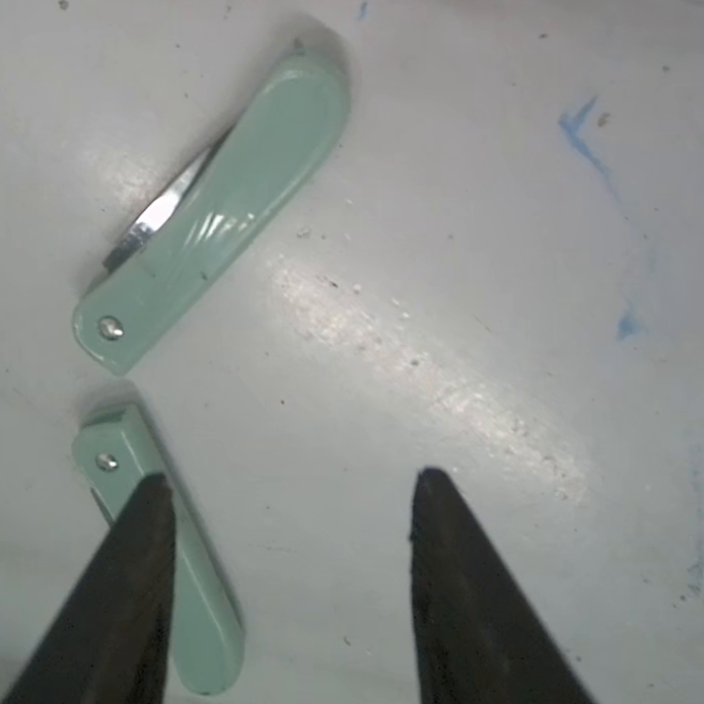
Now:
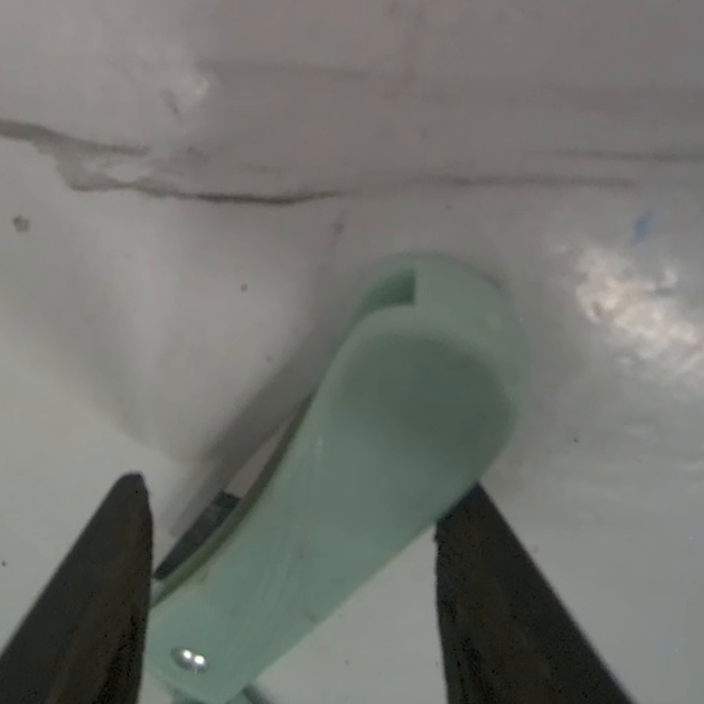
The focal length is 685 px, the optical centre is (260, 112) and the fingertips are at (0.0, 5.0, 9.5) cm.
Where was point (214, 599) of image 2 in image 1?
[145, 264]
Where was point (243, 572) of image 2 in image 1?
[173, 237]
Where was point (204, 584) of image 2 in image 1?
[142, 253]
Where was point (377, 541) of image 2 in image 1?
[262, 208]
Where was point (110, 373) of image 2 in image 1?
[90, 107]
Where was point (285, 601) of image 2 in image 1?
[192, 261]
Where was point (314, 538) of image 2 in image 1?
[223, 209]
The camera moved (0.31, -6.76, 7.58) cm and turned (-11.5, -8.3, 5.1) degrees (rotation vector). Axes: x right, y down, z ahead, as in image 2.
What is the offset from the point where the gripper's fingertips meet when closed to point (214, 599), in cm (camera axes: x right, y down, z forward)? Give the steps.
Match in image 1: (145, 264)
Lens distortion: small
With the camera's turn undone = (145, 264) rotated by (11.5, 8.3, -5.1) degrees = (254, 128)
Disparity in y = 128 - 599 = -471 px
Pixels from centre = 128 - 112 = 16 px
Depth = (focal length × move down - pixels from centre × move ahead) / disparity = (685 × (-6.76) - 16 × 7.58) / (-471) = (-4630.6 - 121.28) / (-471) = -4751.88 / (-471) = 10.1 cm
Right of the camera ≈ -0.7 cm
Down from the camera ≈ 6.7 cm
Offset = (right, down, depth) - fingertips = (-0.7, 6.7, 10.1) - (0.0, 5.0, 9.5) = (-0.7, 1.7, 0.6) cm
Between the fingers? maybe
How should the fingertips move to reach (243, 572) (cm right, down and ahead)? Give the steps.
Match in image 1: (173, 237)
Lens distortion: small
With the camera's turn undone = (173, 237) rotated by (11.5, 8.3, -5.1) degrees = (279, 100)
Disparity in y = 100 - 572 = -472 px
Pixels from centre = 100 - 112 = -12 px
Depth = (focal length × move down - pixels from centre × move ahead) / disparity = (685 × (-6.76) - (-12) × 7.58) / (-472) = (-4630.6 - (-90.96)) / (-472) = -4539.64 / (-472) = 9.6 cm
Right of the camera ≈ -0.2 cm
Down from the camera ≈ 6.1 cm
Offset = (right, down, depth) - fingertips = (-0.2, 6.1, 9.6) - (0.0, 5.0, 9.5) = (-0.2, 1.1, 0.1) cm
Between the fingers? yes
